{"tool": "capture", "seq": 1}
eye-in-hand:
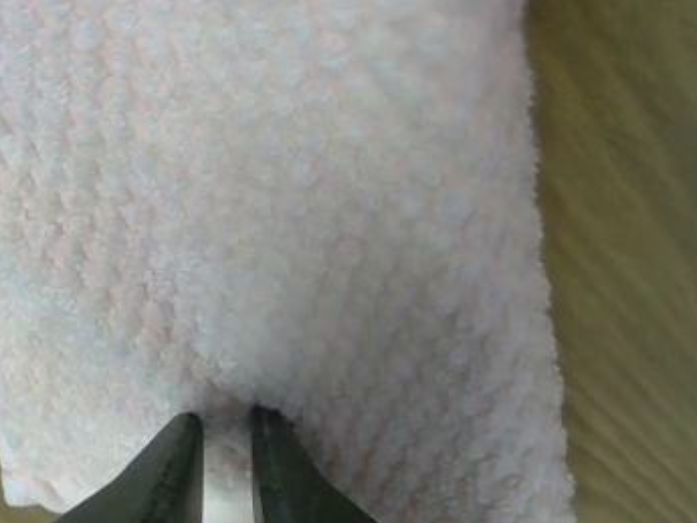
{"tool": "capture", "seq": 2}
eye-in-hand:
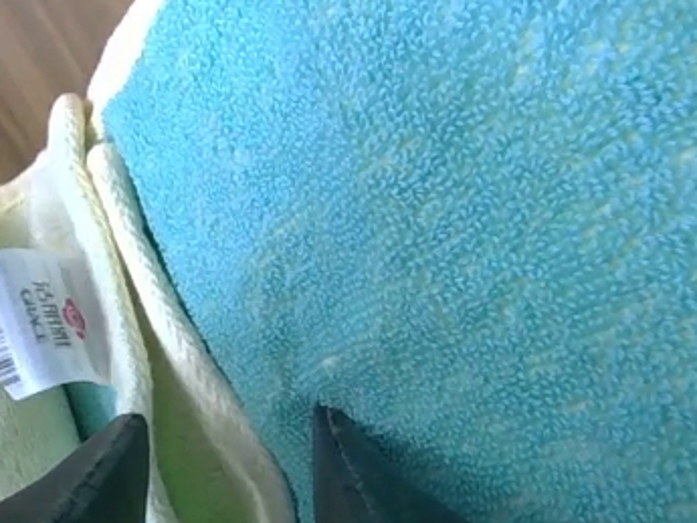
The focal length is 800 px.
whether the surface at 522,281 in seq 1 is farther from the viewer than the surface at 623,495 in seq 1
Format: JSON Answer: {"estimate": false}
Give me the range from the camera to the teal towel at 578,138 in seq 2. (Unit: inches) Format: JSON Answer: {"estimate_in": 3.7}
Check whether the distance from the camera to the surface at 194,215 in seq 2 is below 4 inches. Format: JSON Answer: {"estimate": false}
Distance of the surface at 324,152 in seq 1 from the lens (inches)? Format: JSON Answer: {"estimate_in": 4.1}
